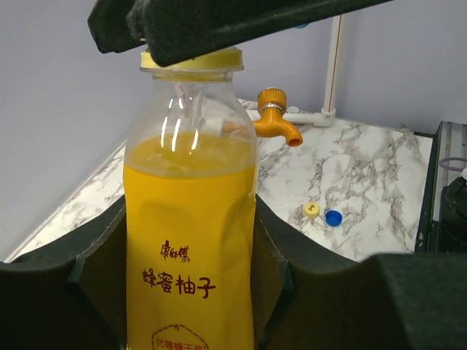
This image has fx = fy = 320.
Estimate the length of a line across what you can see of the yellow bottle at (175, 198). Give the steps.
Actual size ≈ 4.1 cm
Edge pixels: (125, 198), (255, 198)
Size in the image = 255 − 125 = 130 px
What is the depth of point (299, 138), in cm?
38.3
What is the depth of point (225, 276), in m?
0.094
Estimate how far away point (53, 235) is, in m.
0.707
